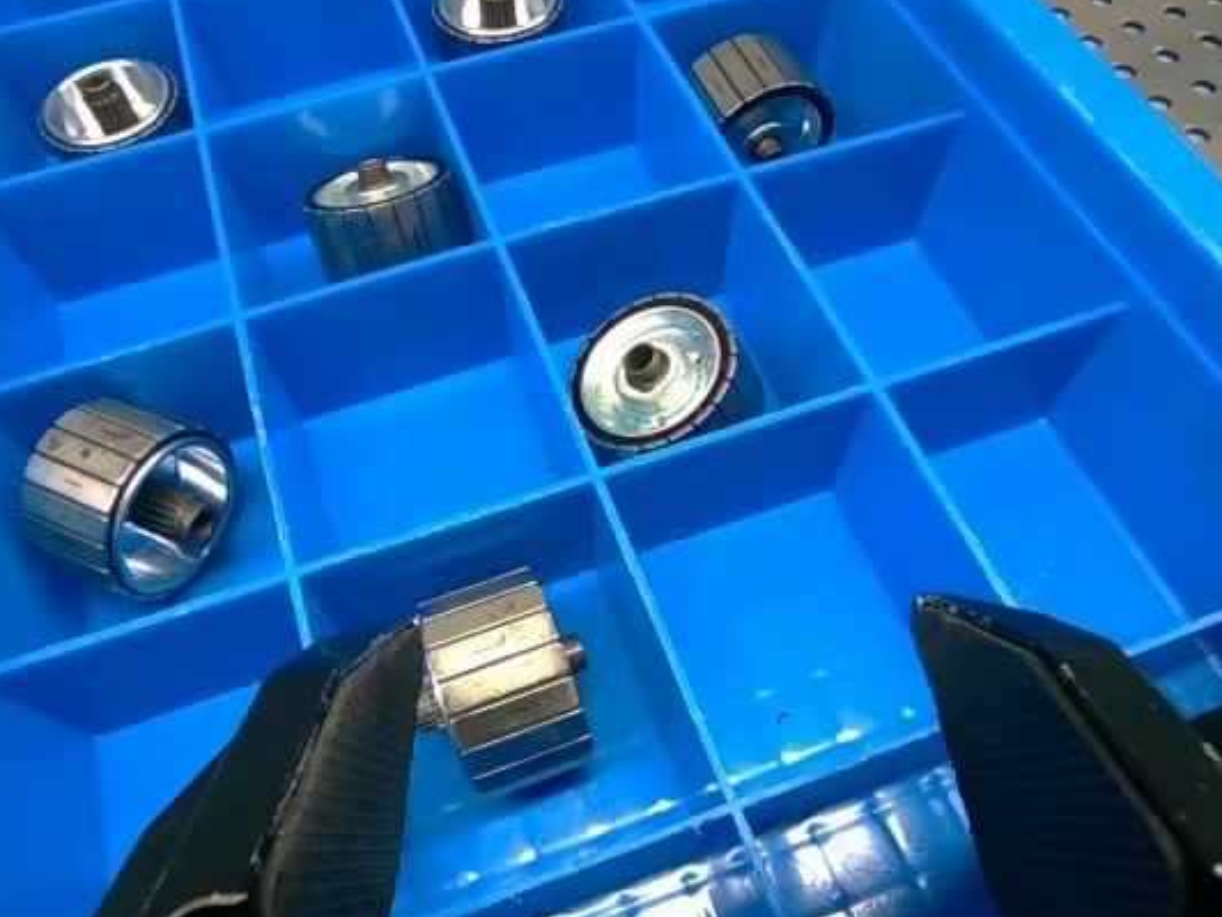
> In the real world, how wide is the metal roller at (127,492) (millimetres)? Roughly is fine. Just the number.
35
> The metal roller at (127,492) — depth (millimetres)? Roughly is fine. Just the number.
155
